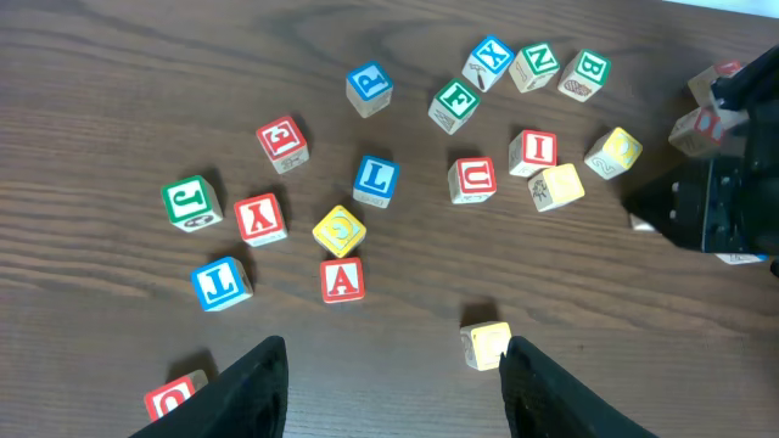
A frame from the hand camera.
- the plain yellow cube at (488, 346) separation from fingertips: 0.22 metres
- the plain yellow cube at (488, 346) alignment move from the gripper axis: 0.07 metres right; 0.14 metres down
